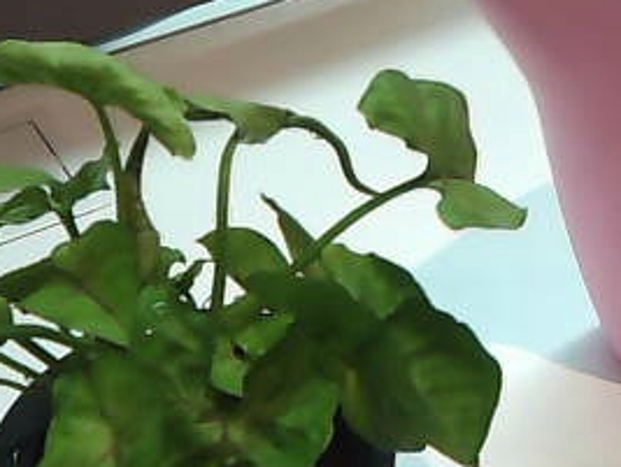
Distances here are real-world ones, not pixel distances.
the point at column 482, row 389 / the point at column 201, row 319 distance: 2.9 inches
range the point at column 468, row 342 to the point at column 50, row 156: 18.7 inches
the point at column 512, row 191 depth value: 25.1 inches
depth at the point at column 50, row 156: 27.3 inches
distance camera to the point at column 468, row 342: 10.7 inches
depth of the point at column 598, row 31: 13.8 inches
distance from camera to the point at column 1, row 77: 11.7 inches
